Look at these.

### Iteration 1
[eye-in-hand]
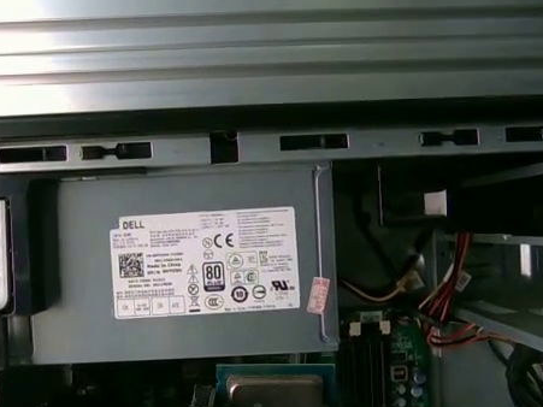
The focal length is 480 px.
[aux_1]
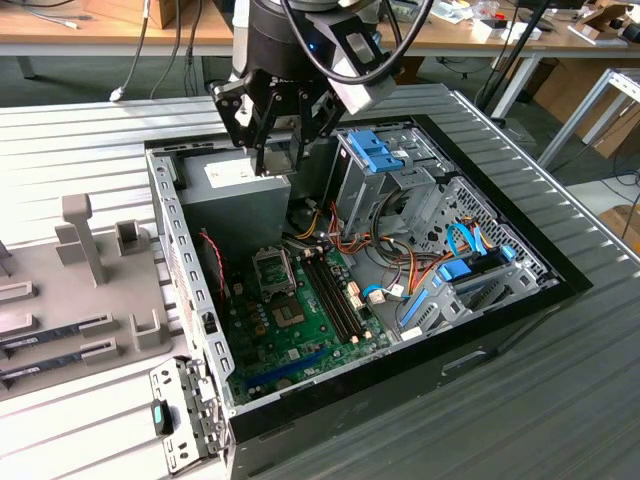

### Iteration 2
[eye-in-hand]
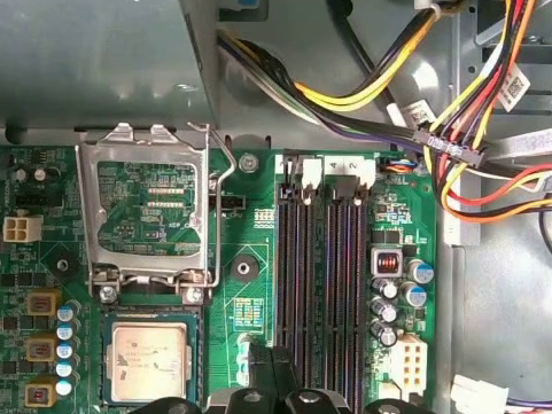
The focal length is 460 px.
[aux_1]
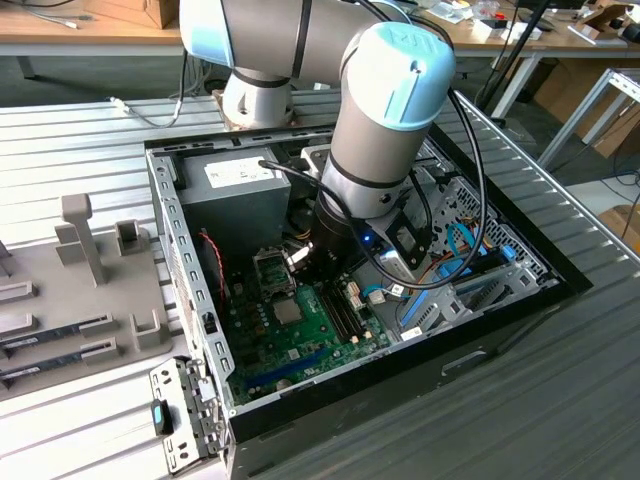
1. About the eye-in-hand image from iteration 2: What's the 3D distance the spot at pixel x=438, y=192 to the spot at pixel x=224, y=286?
~9.2 centimetres.

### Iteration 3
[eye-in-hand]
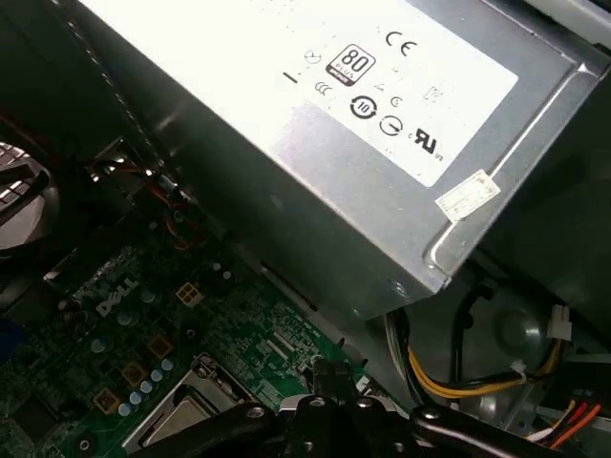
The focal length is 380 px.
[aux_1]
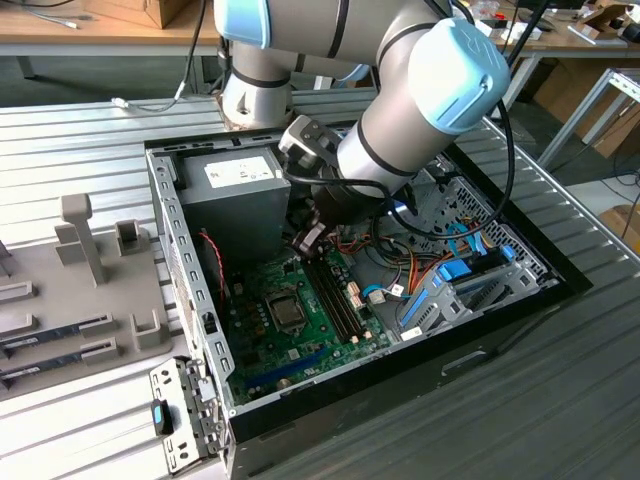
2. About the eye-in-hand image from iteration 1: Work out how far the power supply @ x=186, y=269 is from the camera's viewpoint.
~19.6 centimetres.
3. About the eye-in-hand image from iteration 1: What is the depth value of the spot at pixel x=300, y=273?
~19.9 centimetres.
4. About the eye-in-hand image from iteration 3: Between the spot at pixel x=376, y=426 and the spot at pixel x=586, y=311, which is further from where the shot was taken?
The spot at pixel x=586, y=311.
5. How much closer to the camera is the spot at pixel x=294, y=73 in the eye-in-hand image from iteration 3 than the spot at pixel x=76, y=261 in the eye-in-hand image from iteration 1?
9.6 centimetres.
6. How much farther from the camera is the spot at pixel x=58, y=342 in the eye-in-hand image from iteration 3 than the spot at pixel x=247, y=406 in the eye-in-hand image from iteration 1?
6.1 centimetres.
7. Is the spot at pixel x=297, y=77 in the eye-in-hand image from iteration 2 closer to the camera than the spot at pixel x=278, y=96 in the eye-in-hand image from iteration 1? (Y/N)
Y.
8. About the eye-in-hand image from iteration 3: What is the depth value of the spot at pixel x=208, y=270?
~22.3 centimetres.
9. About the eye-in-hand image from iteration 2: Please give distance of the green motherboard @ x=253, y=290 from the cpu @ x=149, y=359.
~5.0 centimetres.
